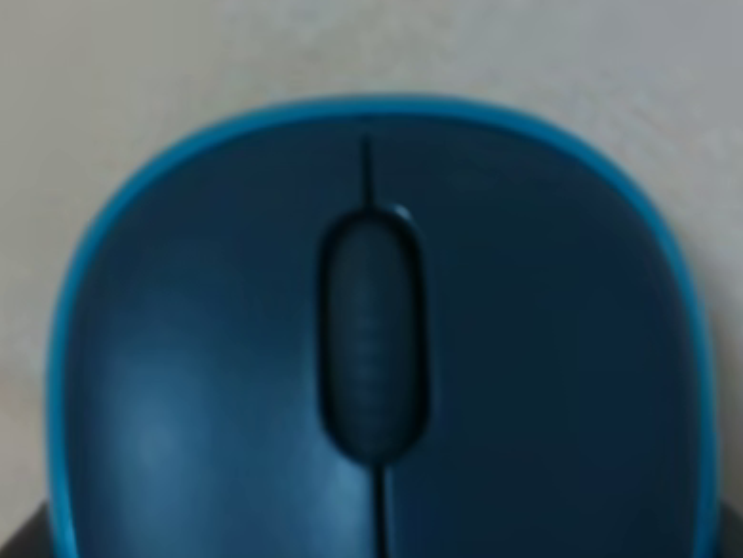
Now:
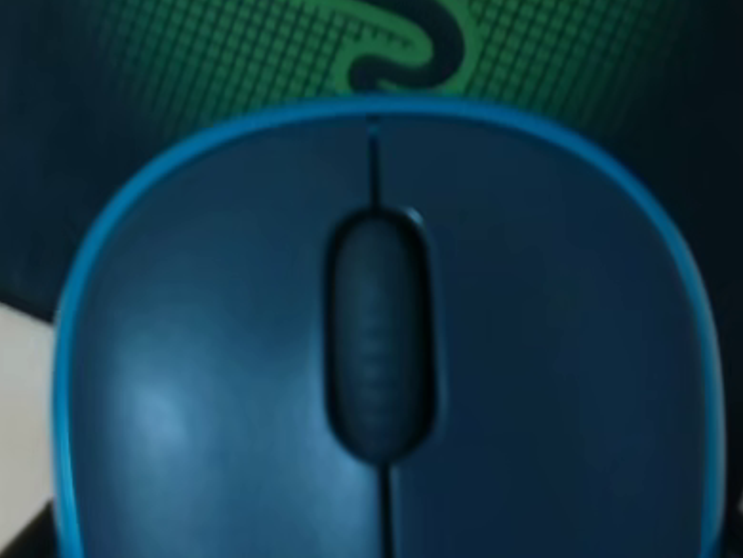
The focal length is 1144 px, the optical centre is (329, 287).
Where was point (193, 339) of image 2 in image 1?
moved
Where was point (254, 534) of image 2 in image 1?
moved
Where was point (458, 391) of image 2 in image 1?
moved
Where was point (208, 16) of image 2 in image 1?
out of view
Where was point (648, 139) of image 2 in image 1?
out of view
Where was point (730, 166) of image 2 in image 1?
out of view
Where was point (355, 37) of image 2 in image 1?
out of view
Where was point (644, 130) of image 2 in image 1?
out of view
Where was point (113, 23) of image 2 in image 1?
out of view
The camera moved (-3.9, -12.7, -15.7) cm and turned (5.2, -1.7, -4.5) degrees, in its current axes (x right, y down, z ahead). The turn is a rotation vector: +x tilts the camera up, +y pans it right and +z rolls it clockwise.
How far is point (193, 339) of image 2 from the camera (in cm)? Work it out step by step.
In image 1: it moved, so can't triangulate
Depth by eye ≈ 9.8 cm
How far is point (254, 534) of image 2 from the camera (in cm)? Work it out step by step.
In image 1: it moved, so can't triangulate
Depth by eye ≈ 9.3 cm
